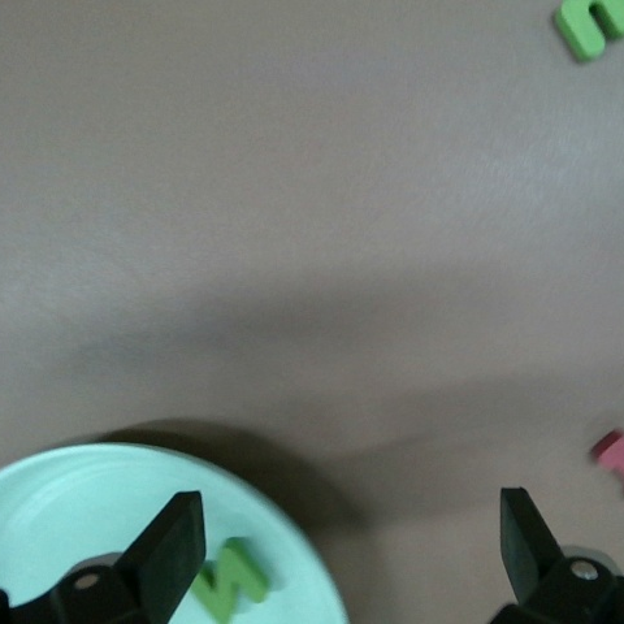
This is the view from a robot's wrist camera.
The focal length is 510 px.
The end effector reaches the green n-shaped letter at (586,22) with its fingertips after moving 8.8 centimetres to the right, 16.7 centimetres up and 4.6 centimetres forward.
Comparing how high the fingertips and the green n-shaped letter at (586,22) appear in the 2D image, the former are lower.
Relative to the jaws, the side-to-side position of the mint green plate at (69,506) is 13.7 centimetres to the left.
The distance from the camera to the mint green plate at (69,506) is 23.3 centimetres.
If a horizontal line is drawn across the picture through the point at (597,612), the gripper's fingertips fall above it.
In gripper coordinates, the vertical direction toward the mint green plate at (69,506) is down.
